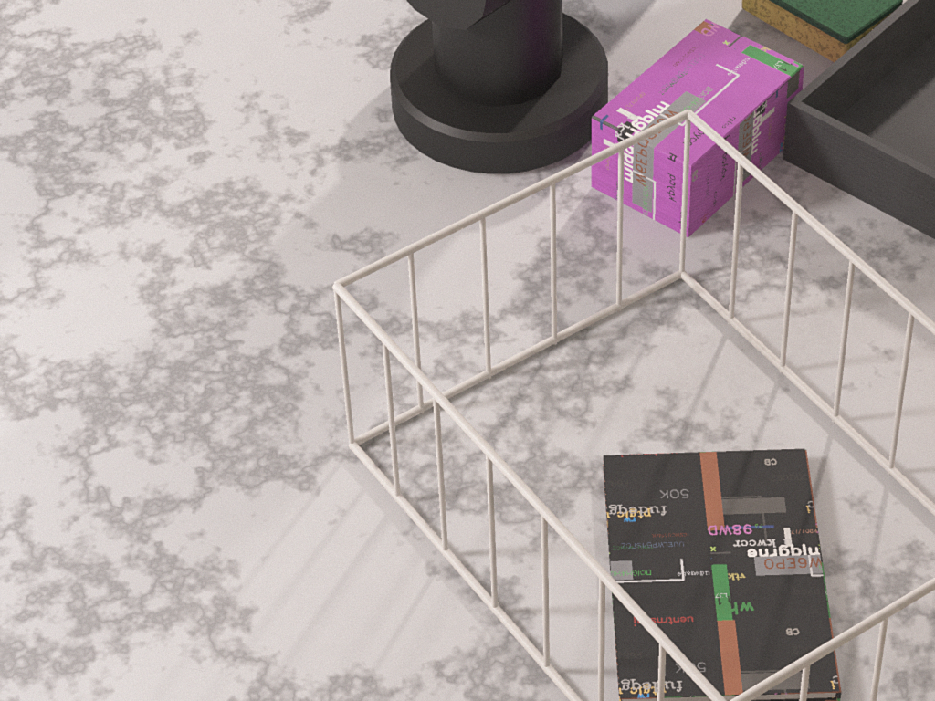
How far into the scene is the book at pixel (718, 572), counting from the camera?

It's about 139 centimetres away.

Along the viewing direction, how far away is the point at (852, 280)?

The point at (852, 280) sits about 139 centimetres away.

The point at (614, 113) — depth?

Around 158 centimetres.

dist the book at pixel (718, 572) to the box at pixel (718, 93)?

~35 centimetres

